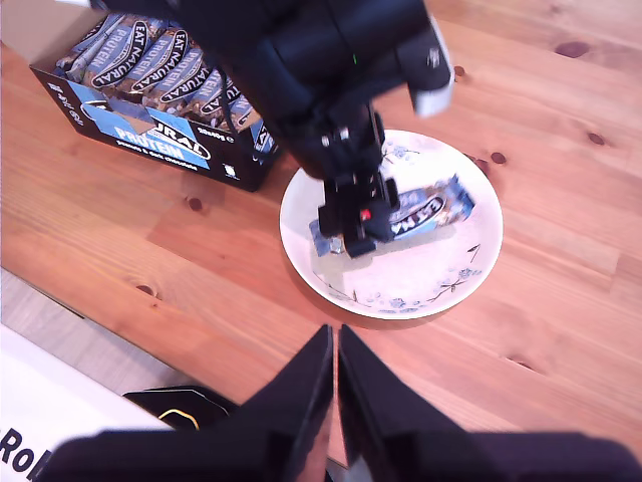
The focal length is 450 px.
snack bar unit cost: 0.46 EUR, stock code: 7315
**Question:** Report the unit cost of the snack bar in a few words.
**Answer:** 0.46 EUR

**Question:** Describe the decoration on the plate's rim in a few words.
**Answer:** Blue floral pattern

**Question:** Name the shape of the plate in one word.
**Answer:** Round

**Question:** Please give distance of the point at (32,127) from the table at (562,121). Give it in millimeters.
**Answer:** 588 mm

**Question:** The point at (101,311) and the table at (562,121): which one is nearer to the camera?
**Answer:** the point at (101,311)

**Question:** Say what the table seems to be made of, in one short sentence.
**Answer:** The table seems to be made of wood.

